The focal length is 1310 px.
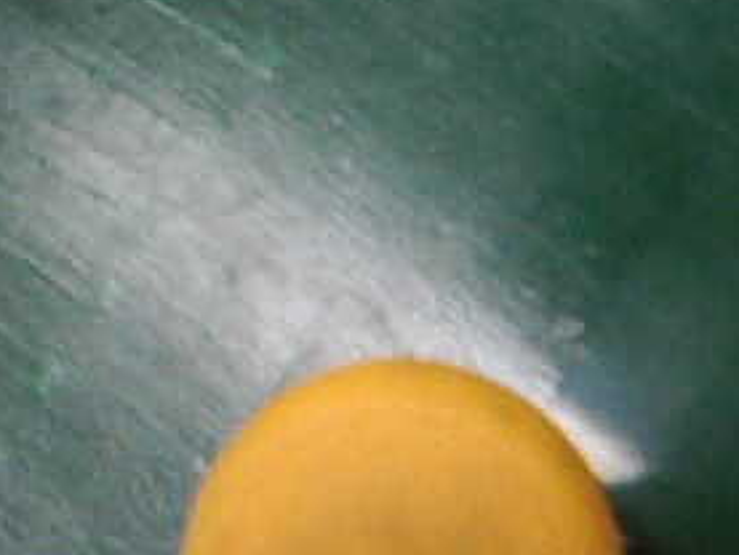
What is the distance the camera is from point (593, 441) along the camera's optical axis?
17.8 cm

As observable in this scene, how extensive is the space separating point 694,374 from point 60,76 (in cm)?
10.5

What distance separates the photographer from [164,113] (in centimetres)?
20.0

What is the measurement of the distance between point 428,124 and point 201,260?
0.039 metres

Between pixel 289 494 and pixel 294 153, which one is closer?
pixel 289 494

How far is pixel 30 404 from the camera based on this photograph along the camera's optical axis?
0.194m

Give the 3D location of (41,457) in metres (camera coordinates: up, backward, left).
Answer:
(-0.026, -0.191, 0.048)

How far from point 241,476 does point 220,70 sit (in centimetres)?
9.4

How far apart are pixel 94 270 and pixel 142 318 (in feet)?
0.035

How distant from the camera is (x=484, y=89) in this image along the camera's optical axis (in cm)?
19.2

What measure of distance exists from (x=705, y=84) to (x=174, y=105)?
0.077 m

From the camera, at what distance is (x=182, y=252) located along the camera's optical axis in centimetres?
19.4

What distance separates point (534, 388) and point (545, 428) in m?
0.063

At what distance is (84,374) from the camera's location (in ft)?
0.634

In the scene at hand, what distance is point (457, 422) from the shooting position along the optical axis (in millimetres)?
116

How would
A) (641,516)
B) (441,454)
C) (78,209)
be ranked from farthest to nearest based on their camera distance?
(78,209), (641,516), (441,454)

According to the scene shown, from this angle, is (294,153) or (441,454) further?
(294,153)

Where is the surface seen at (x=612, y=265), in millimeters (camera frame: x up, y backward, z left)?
(2, -183, -34)

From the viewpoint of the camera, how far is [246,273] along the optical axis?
192 millimetres

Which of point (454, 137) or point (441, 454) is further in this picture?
point (454, 137)

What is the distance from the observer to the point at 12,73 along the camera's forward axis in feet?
0.674

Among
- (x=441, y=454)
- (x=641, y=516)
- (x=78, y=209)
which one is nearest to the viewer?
(x=441, y=454)

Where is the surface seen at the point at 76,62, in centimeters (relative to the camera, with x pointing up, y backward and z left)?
(3.3, -20.4, 4.5)
